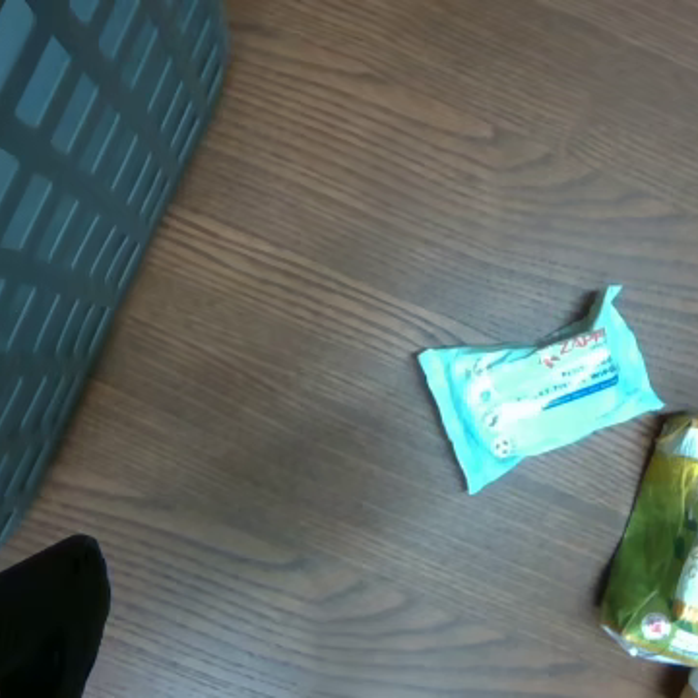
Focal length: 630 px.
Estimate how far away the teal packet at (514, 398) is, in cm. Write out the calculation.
Physical size ≈ 12.1 cm
Opposite edges: (444, 424), (639, 352)
Size in pixels = √((639 − 444)² + (424 − 352)²) = 208 px
Depth = focal length × physical size ÷ size in pixels = 630 × 12.1 ÷ 208 = 36.6 cm
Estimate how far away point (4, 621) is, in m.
0.074
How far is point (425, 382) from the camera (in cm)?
37.5
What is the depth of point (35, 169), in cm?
20.2
